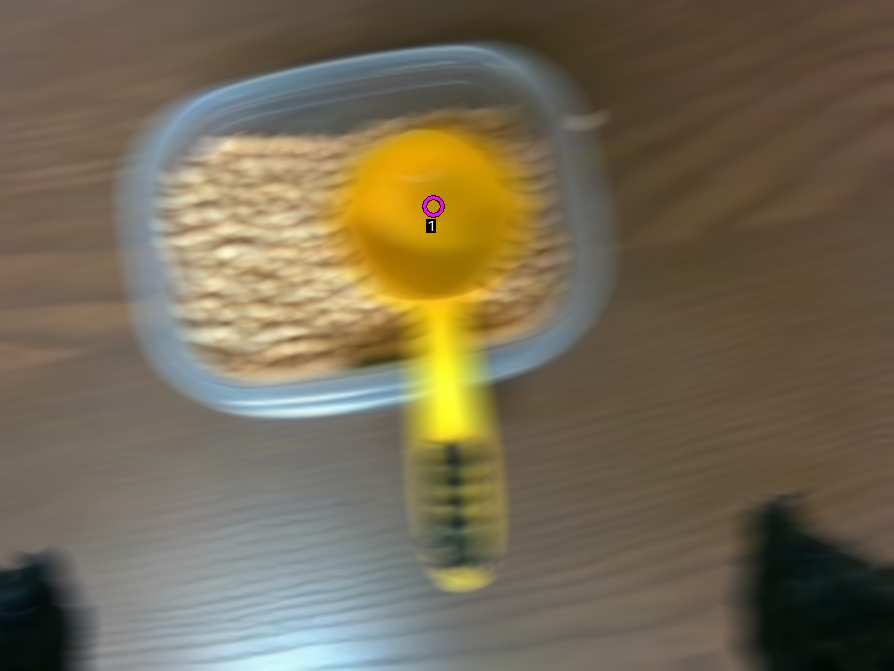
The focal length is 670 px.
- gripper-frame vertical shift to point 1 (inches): up: 0.7
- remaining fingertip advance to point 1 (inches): 7.0
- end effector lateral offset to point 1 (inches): right: 0.7
